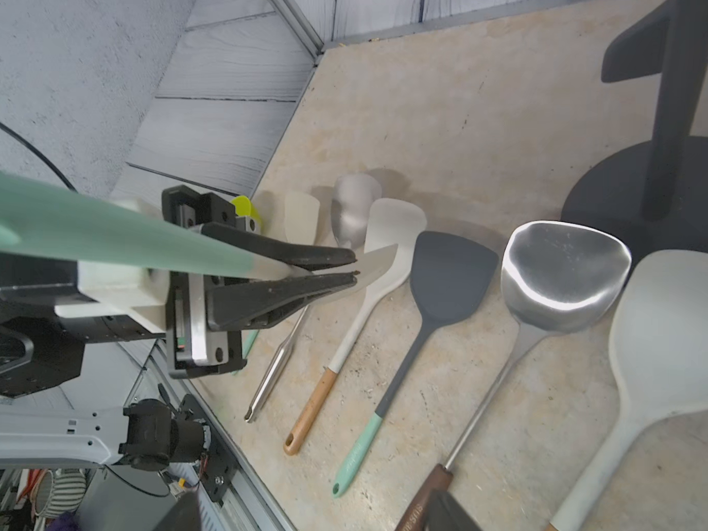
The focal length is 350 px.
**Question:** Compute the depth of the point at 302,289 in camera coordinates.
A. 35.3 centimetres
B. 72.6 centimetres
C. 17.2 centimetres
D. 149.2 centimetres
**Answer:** C. 17.2 centimetres

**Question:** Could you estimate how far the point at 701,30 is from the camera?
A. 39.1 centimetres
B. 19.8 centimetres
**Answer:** B. 19.8 centimetres

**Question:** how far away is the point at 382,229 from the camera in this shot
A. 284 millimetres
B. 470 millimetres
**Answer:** B. 470 millimetres

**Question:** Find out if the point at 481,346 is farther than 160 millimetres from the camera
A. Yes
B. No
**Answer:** A. Yes

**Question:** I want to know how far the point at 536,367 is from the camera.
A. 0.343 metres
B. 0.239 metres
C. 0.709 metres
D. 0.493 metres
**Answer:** A. 0.343 metres

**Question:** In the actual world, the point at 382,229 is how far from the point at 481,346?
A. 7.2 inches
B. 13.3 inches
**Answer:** A. 7.2 inches

